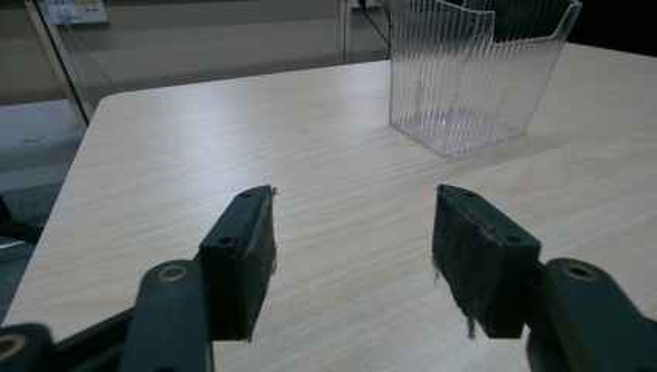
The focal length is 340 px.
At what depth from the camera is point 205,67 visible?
1.616m

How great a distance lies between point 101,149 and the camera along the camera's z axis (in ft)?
0.942

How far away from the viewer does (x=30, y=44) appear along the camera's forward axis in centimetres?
126.0

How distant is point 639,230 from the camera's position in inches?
7.69

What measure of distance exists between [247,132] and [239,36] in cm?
147.0

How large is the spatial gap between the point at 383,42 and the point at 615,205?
1713 mm

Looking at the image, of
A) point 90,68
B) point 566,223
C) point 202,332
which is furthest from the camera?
point 90,68

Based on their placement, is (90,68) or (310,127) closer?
(310,127)

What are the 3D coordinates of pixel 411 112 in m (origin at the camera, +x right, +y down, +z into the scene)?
(0.070, -0.062, 0.284)

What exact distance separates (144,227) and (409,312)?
0.158 metres

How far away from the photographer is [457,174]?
248 millimetres

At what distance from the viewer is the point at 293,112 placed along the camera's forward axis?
35.5 centimetres

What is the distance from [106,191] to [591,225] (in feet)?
1.027

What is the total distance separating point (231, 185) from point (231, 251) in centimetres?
17.6

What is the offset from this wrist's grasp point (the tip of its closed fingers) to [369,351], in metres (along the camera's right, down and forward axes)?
(0.007, 0.059, 0.022)

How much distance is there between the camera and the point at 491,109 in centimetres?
25.9

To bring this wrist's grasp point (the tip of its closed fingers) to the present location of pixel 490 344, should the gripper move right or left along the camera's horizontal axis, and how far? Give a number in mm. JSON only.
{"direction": "right", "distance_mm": 57}

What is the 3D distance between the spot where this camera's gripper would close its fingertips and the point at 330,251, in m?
0.074

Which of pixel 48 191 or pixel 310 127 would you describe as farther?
pixel 48 191

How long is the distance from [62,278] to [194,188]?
0.090 m

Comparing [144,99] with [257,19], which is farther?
[257,19]

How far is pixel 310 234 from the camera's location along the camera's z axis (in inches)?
7.60

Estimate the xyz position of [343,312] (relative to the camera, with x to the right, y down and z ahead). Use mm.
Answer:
(6, 56, 150)

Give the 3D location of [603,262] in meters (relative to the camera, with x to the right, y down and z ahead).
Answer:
(0.143, 0.040, 0.174)

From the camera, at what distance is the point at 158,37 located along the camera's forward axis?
1.467 m

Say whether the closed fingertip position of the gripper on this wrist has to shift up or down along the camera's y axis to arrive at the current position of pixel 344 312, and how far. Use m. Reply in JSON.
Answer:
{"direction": "down", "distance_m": 0.049}

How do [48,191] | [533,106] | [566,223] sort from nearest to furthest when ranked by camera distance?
[566,223] → [533,106] → [48,191]
